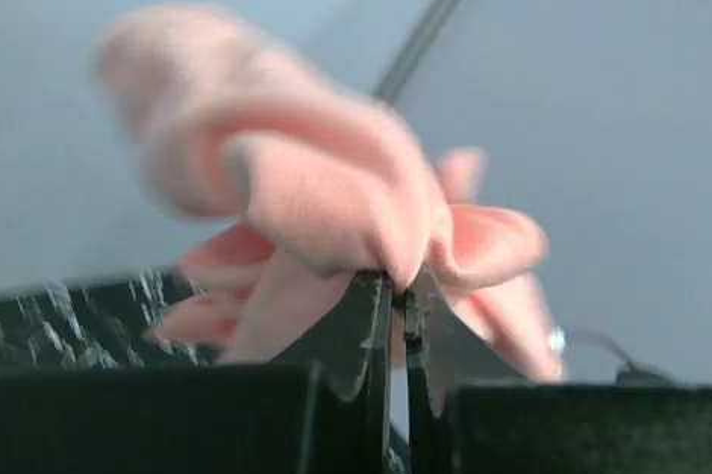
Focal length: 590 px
To grasp the cloth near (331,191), the jaws have to slide left.
